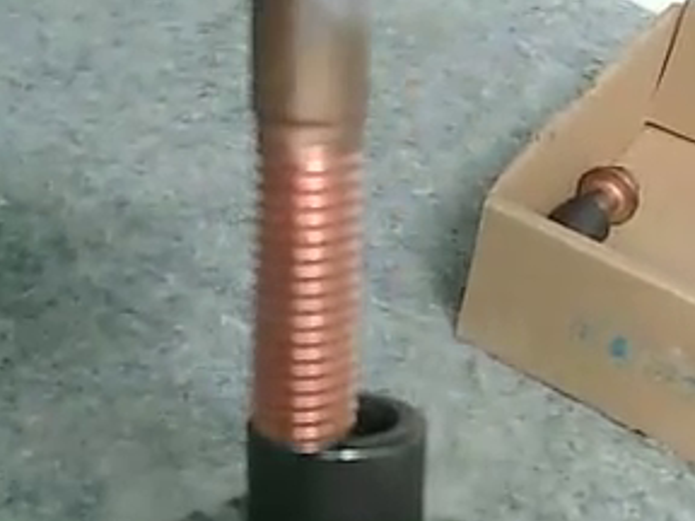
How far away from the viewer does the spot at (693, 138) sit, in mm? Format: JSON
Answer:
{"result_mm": 393}
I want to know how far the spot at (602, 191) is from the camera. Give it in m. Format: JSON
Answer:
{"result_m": 0.336}
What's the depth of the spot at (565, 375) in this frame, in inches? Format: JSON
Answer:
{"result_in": 11.4}
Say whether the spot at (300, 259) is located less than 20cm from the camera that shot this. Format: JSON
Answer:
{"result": true}
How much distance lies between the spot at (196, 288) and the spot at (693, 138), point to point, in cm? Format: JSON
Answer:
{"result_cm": 19.4}
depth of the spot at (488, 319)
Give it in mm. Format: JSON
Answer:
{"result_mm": 293}
